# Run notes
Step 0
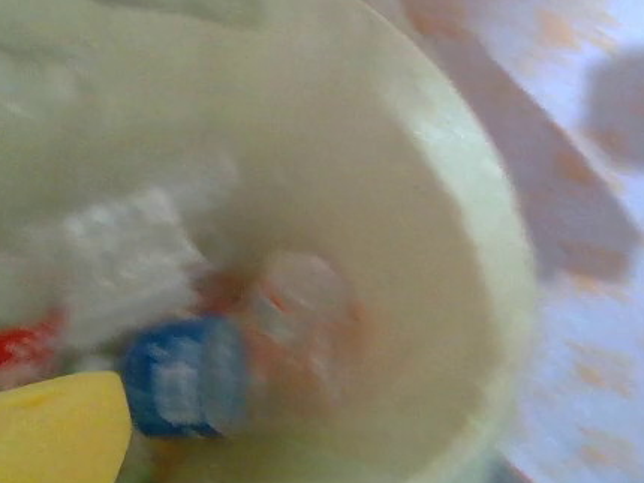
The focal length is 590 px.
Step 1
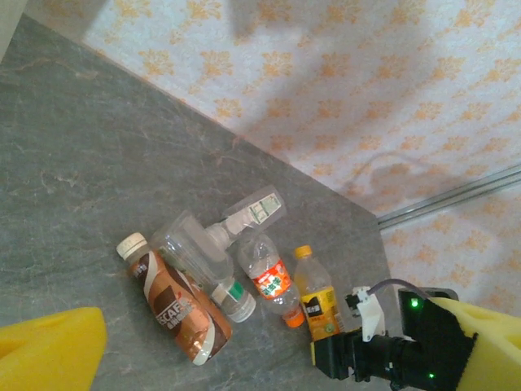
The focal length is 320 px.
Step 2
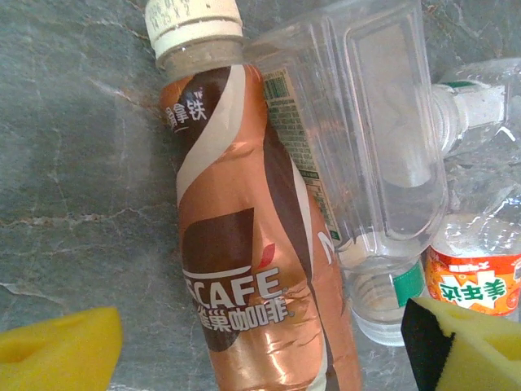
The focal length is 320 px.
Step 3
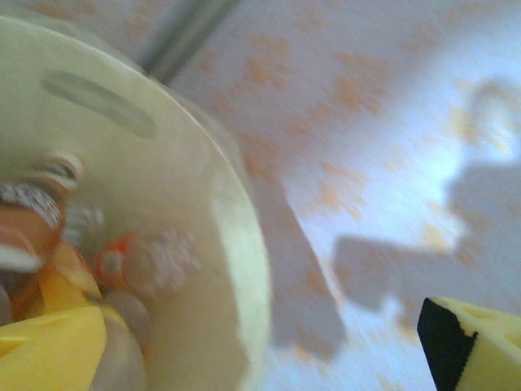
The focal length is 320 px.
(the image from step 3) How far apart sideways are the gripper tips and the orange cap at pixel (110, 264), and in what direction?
129mm to the left.
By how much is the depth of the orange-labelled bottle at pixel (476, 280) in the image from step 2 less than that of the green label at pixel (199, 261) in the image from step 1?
205mm.
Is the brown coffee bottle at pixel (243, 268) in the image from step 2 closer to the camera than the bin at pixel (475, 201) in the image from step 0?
Yep.
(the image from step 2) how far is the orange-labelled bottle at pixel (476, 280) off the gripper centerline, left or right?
128mm to the right.
